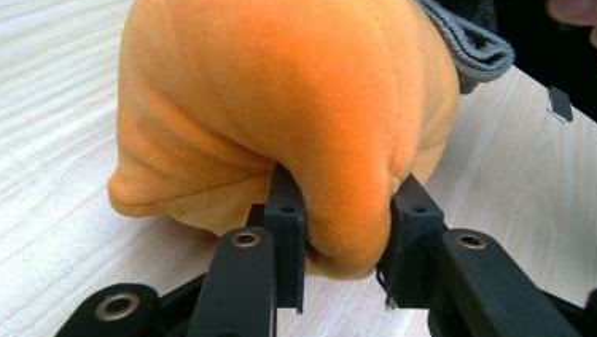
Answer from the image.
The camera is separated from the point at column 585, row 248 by 9 in.
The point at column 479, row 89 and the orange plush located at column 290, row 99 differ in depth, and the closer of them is the orange plush located at column 290, row 99.
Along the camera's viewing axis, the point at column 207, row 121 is 3 in out.
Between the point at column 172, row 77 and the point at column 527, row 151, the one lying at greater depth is the point at column 527, row 151.
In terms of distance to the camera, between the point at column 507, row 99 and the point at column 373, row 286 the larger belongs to the point at column 507, row 99.
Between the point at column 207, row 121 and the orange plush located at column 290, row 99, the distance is 1 in.
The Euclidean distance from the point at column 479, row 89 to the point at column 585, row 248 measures 6 in.
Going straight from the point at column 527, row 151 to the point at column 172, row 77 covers 11 in.
